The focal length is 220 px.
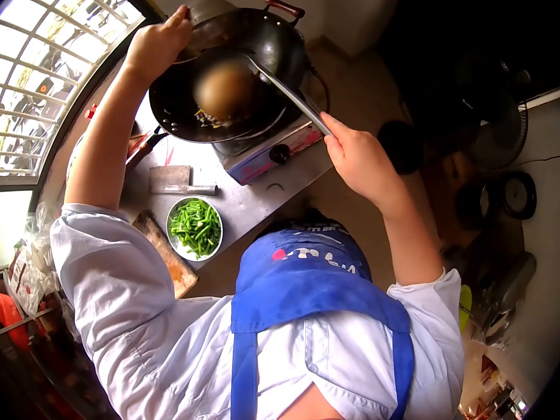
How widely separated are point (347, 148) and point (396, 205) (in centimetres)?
9.8

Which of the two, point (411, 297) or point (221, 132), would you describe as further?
point (221, 132)

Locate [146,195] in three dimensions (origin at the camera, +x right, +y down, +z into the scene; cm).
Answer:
(-46.5, -4.9, 64.3)

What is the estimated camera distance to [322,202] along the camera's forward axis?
129.5cm

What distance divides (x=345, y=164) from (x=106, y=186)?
314mm

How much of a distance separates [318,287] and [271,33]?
18.43 inches

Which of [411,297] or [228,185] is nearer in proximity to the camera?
[411,297]

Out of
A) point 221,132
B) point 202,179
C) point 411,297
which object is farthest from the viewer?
point 202,179

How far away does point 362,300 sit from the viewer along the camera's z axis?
8.38 inches

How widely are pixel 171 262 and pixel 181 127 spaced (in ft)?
1.428

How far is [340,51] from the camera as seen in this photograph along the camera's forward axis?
1.035 m

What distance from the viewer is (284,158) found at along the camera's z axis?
0.526 metres

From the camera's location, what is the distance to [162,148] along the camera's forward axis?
0.632 metres

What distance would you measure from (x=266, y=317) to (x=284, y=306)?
23 mm

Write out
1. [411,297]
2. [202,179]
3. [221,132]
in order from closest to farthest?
1. [411,297]
2. [221,132]
3. [202,179]

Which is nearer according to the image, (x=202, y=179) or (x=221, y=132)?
(x=221, y=132)

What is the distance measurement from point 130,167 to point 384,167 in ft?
1.561

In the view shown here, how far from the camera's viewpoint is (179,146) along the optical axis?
64.2 cm

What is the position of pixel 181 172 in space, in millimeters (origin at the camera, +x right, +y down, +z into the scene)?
(-306, -116, 615)

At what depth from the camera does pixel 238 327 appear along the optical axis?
0.204 m

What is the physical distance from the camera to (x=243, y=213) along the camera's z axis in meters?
0.624

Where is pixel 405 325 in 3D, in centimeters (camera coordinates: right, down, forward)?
(14.8, 13.3, 19.2)

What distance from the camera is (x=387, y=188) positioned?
0.245 m
